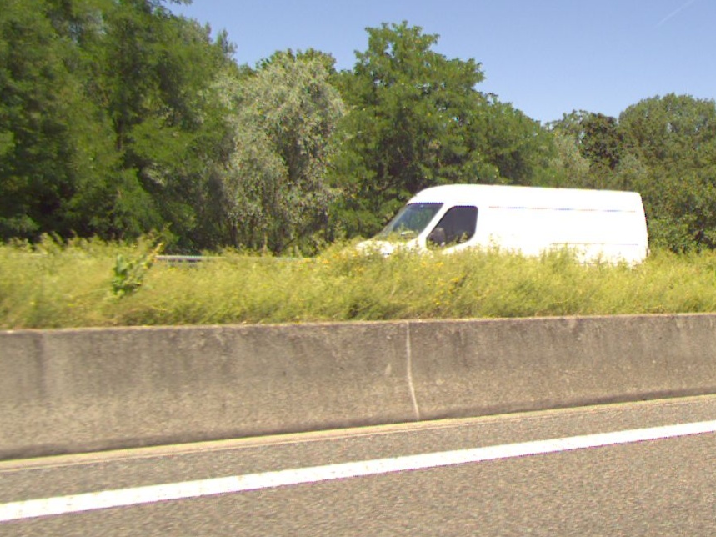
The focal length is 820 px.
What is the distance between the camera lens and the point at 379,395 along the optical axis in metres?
7.04

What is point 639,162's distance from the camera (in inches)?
2857

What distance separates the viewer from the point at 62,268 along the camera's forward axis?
7.68 meters

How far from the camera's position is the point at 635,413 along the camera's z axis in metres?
6.94

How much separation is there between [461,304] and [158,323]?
2927 millimetres

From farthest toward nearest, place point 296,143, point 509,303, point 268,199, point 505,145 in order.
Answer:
point 296,143 > point 268,199 > point 505,145 > point 509,303

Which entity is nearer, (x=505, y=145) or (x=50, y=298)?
(x=50, y=298)

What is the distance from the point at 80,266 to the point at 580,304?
474 cm

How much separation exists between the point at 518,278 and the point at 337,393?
248 cm

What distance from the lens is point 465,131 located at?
36194 millimetres

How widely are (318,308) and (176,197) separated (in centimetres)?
2792

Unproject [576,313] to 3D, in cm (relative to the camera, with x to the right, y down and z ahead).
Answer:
(218, 44, 800)

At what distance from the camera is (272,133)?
4156cm

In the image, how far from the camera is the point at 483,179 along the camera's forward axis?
1340 inches

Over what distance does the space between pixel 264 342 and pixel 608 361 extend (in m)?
3.58

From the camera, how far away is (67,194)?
1346 inches

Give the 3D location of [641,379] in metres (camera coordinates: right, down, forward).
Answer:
(2.89, 1.10, 8.09)

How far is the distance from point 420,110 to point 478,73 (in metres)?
5.57

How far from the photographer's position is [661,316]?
334 inches

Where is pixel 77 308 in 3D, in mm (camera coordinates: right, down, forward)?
(-2182, 293, 6914)

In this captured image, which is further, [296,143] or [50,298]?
[296,143]

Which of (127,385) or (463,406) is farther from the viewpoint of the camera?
(463,406)

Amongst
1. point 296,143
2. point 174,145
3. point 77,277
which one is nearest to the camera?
point 77,277
